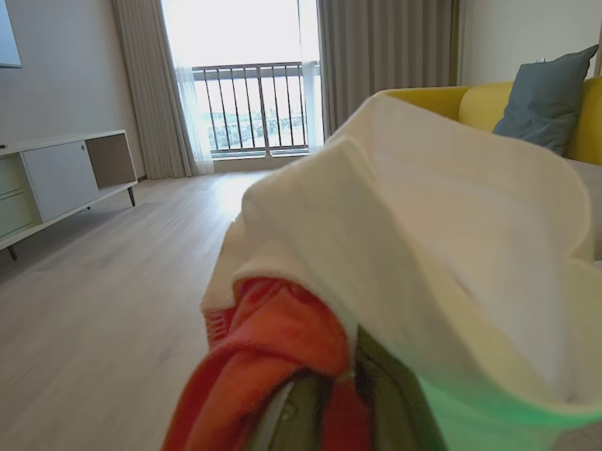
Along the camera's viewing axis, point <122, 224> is 220 centimetres out.
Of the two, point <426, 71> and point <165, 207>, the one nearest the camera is point <165, 207>.
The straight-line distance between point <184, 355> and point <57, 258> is 113 centimetres.
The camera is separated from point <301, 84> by 348 centimetres.
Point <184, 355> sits 101 centimetres from the camera.
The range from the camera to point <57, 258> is 181 centimetres.
